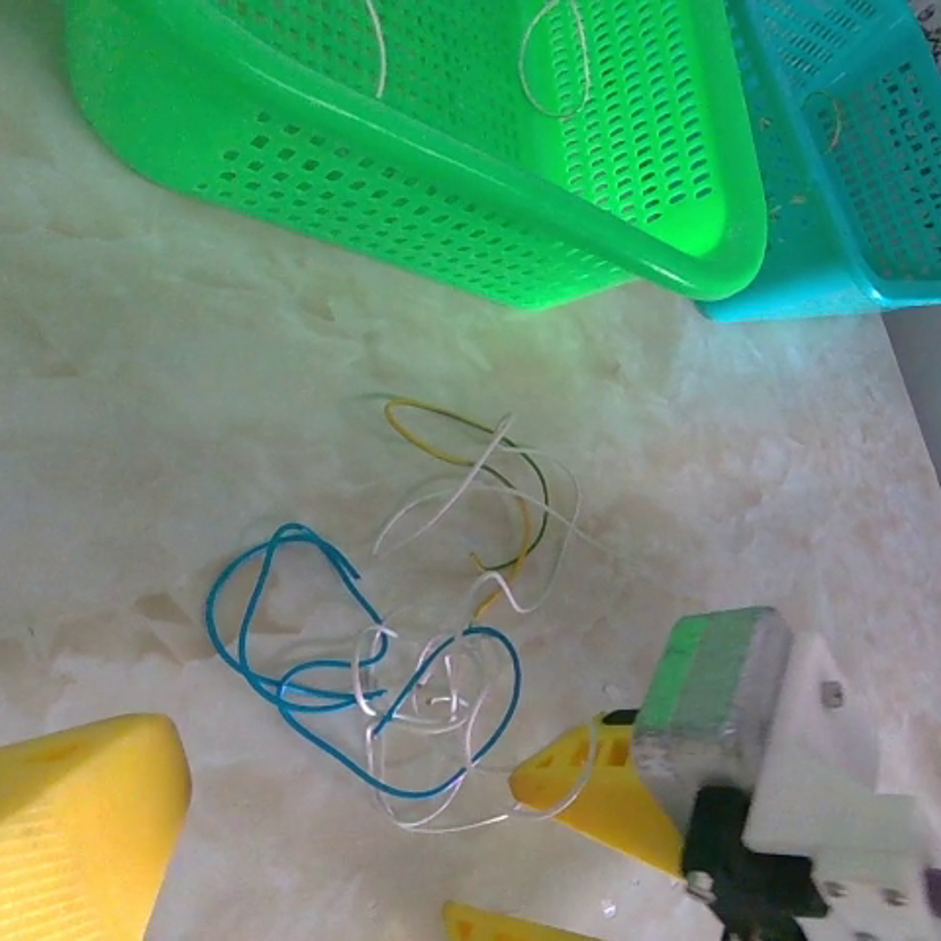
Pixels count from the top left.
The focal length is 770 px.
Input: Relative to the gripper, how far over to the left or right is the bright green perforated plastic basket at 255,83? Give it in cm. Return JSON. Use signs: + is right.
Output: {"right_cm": -6.8}
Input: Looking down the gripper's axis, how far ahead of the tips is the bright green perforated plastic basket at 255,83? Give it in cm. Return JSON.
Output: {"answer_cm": 11.5}
